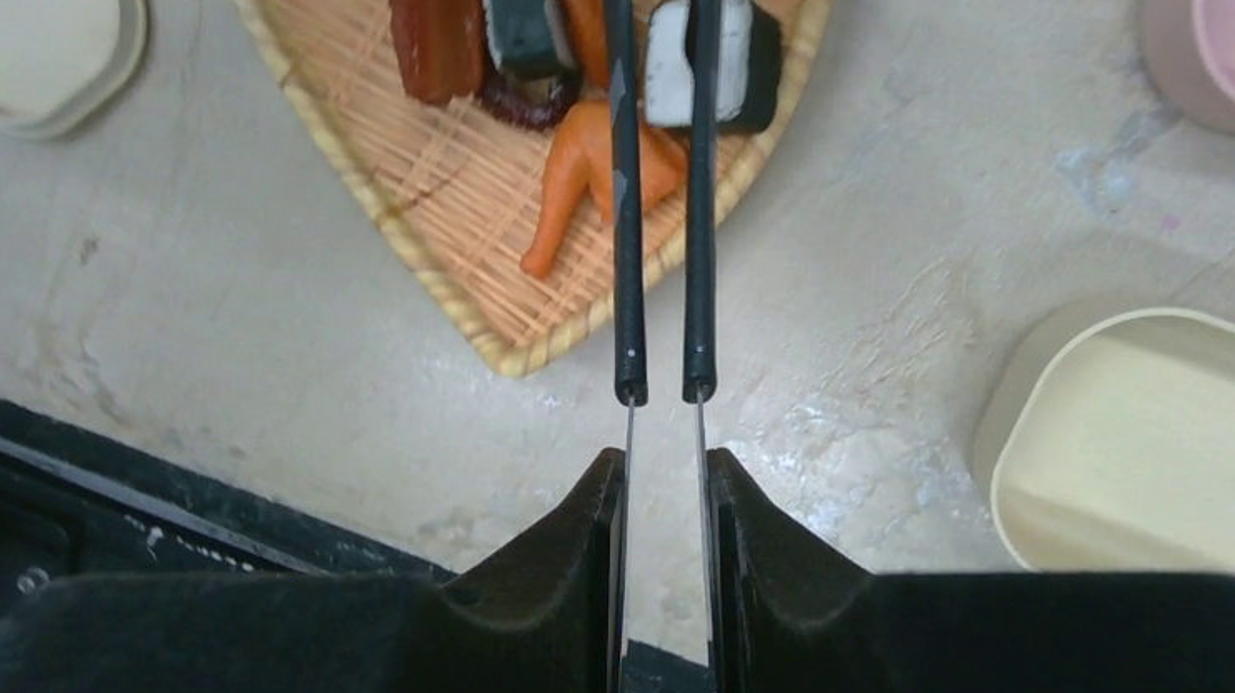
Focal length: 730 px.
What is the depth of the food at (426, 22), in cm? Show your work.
Physical size ~ 3.0 cm
Opposite edges: (390, 24), (481, 21)
Apparent size = sqrt((481 - 390)**2 + (24 - 21)**2) = 91 px
Depth = focal length * physical size / apparent size = 730 * 3.0 / 91 = 24.1 cm
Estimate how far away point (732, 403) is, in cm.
29.8
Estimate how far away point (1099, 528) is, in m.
0.280
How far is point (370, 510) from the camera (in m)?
0.341
